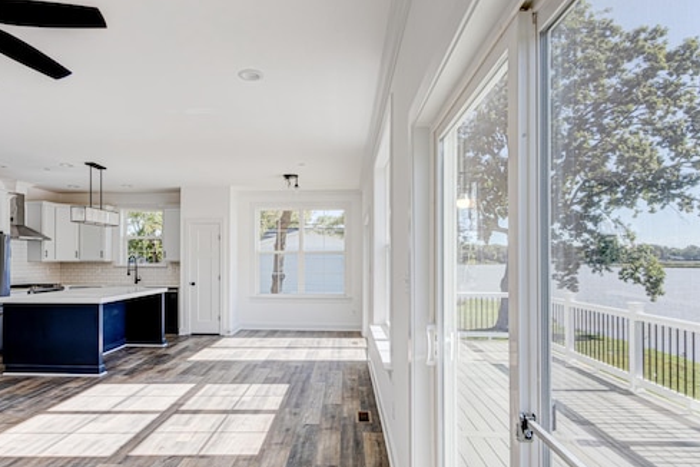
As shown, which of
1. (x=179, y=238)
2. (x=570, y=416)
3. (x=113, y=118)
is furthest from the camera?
(x=179, y=238)

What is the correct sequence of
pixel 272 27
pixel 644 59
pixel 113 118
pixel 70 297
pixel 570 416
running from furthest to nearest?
pixel 70 297, pixel 113 118, pixel 272 27, pixel 570 416, pixel 644 59

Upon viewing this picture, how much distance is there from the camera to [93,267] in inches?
324

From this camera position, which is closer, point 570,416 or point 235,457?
point 570,416

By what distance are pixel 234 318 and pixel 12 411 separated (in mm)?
4467

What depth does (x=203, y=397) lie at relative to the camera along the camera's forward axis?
4.19 metres

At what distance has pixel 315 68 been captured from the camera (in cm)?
316

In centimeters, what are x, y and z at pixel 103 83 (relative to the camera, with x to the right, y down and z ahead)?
(-181, -110, 328)

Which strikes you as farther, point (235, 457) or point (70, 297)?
point (70, 297)

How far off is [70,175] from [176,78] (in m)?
4.60

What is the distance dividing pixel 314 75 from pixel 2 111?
9.26 ft

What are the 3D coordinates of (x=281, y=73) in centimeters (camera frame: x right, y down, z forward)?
(-49, -111, 323)

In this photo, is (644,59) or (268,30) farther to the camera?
(268,30)

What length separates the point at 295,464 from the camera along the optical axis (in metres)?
2.83

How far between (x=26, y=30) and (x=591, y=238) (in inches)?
119

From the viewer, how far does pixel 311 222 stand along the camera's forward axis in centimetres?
849

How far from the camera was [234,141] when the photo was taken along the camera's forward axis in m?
4.96

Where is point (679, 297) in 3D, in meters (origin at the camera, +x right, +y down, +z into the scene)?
(0.44, 0.09, 0.64)

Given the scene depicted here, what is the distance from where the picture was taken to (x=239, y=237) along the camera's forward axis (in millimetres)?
8527

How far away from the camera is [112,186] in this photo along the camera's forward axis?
25.4 ft

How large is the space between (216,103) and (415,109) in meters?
2.38

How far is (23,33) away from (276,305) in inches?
252

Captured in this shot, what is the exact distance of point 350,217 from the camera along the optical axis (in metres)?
8.45
